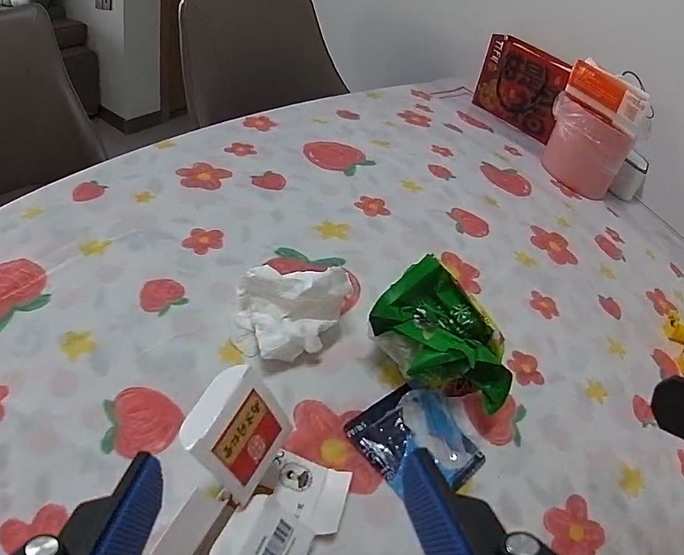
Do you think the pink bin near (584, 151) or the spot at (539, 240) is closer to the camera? The spot at (539, 240)
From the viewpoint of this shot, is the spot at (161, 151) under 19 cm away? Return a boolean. False
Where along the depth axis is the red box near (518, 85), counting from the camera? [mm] About 751 mm
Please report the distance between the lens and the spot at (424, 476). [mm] About 101 mm
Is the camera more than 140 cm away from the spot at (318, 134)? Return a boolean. False
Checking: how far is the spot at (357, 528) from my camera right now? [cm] About 21.9 cm
